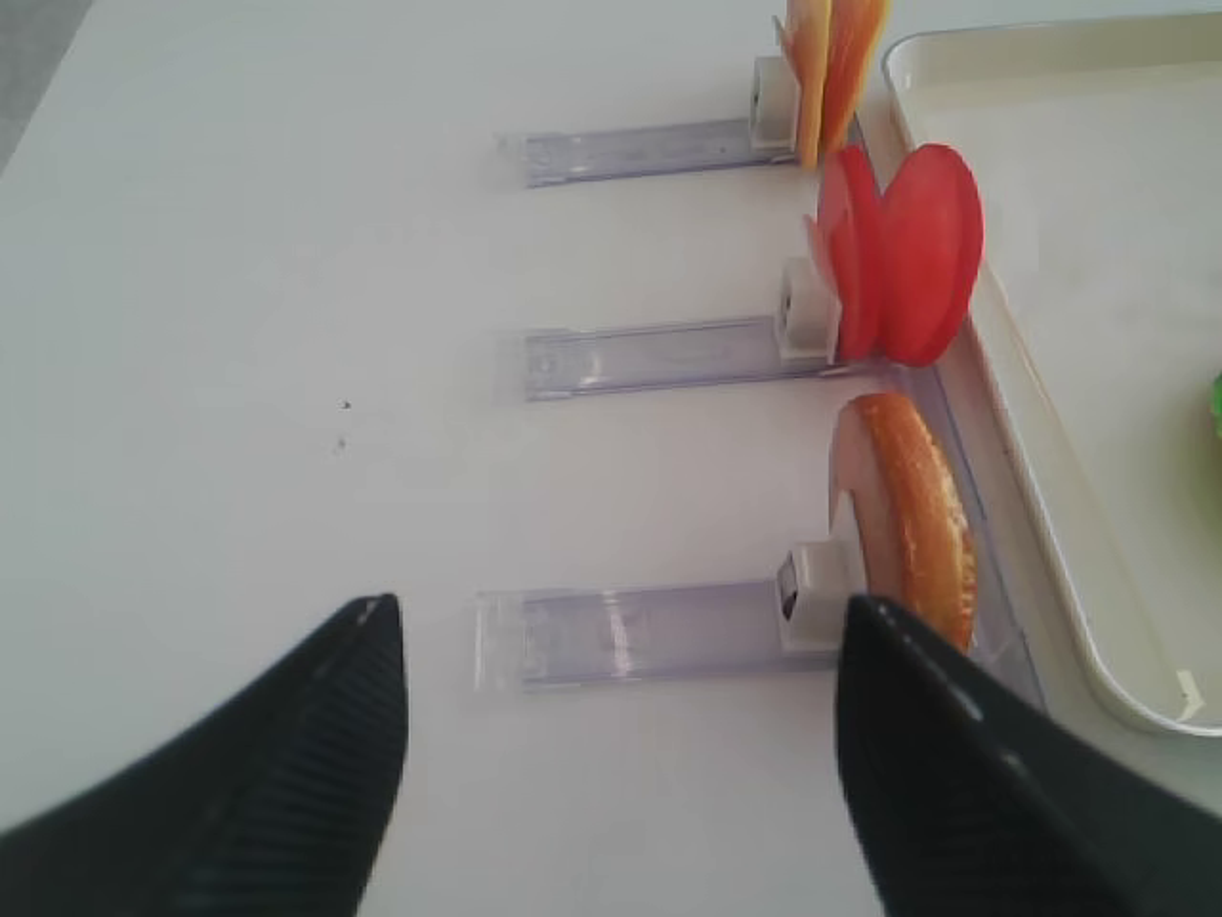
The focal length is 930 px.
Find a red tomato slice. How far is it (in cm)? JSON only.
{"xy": [846, 237], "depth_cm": 34.0}
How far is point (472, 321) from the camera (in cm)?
42.4
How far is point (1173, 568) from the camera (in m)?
0.331
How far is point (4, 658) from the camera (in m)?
0.342
